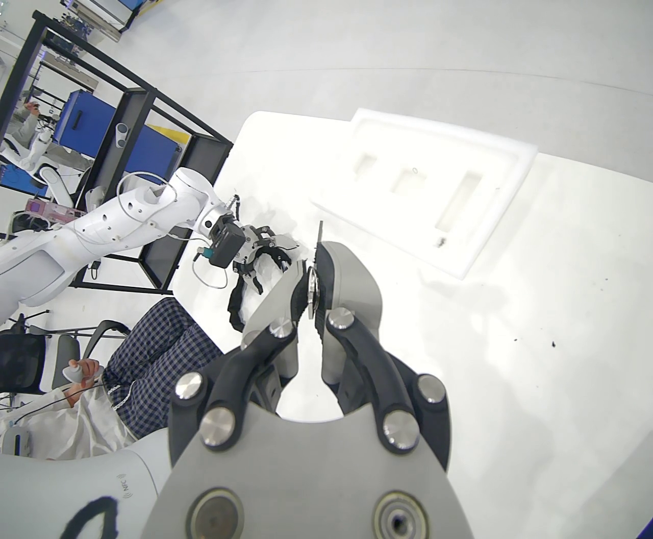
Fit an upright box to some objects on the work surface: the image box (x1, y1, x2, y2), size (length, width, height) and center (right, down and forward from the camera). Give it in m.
- white foam tray: [311, 109, 537, 279]; [0.298, 0.212, 0.037]; [0.141, -0.145, 0.407] m

